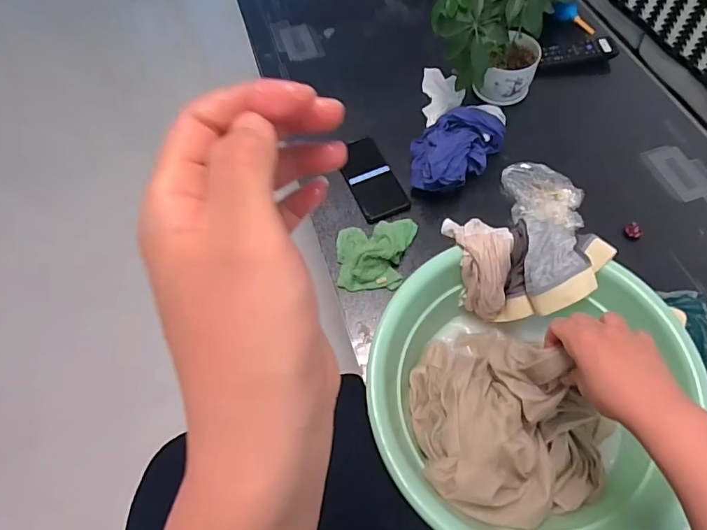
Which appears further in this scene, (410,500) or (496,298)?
(496,298)

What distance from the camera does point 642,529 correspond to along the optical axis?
1.395 ft

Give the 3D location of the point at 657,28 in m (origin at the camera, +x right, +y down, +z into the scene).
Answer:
(0.850, -0.661, 1.235)

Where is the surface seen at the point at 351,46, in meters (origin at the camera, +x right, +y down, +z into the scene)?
(-0.003, -0.450, 0.958)

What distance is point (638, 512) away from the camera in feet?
1.45

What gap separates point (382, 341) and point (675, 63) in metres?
1.28

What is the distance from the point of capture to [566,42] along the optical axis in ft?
2.81

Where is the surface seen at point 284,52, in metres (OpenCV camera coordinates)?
(-0.139, -0.430, 0.953)

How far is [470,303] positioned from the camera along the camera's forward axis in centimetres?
58.0

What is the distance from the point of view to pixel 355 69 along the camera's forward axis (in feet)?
3.03

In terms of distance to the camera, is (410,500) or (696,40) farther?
(696,40)

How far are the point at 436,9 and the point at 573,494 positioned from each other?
0.66 meters

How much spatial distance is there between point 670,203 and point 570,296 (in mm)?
348

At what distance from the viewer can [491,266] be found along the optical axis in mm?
539

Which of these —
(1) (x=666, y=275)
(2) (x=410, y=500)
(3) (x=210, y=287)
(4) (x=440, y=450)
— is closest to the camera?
(3) (x=210, y=287)

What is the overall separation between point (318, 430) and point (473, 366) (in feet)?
1.32

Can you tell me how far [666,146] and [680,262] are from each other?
220 mm

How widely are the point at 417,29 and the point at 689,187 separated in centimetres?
59.3

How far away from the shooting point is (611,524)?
444mm

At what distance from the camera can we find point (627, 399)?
12.81 inches

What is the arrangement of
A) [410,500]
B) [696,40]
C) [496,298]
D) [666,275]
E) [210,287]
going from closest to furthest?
[210,287], [410,500], [496,298], [666,275], [696,40]

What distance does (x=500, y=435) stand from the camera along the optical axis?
0.45 meters

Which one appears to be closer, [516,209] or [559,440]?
[559,440]
